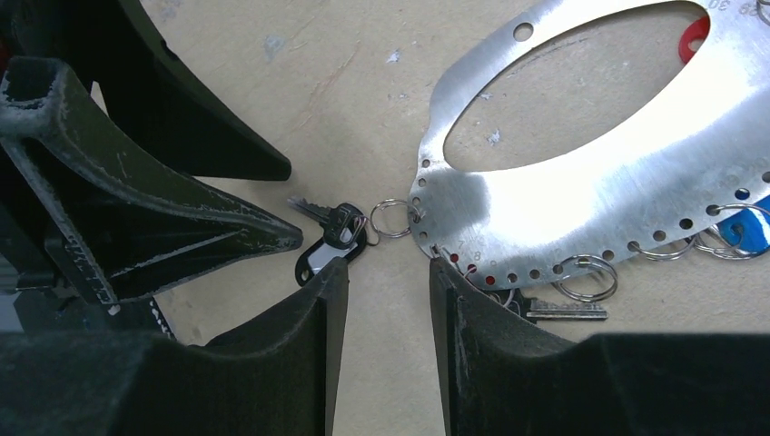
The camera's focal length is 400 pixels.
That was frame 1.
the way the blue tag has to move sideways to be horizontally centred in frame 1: left.
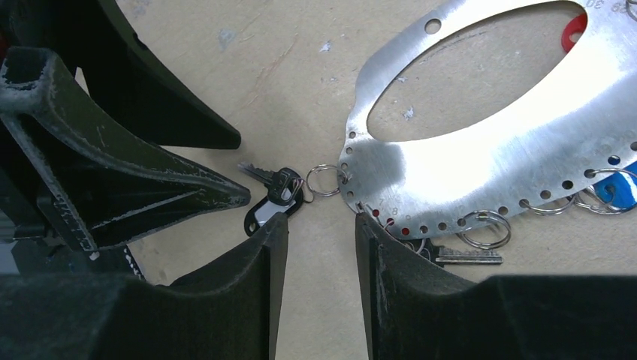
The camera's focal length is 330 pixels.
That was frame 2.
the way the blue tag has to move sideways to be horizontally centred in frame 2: left.
